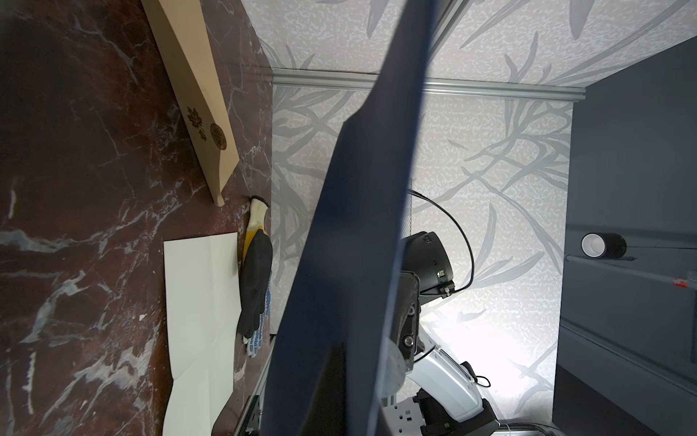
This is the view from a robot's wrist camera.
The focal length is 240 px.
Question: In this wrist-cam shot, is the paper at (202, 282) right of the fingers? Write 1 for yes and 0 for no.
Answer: 0

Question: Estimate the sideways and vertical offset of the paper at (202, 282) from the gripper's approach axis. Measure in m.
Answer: 0.18 m to the left / 0.12 m down

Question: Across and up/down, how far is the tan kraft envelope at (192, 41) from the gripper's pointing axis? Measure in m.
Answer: 0.18 m to the left / 0.13 m up

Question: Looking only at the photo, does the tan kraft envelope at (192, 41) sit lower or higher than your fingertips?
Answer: higher

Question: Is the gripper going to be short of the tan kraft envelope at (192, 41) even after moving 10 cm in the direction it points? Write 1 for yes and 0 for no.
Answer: 1

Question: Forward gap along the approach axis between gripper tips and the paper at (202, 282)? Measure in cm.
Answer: 18 cm

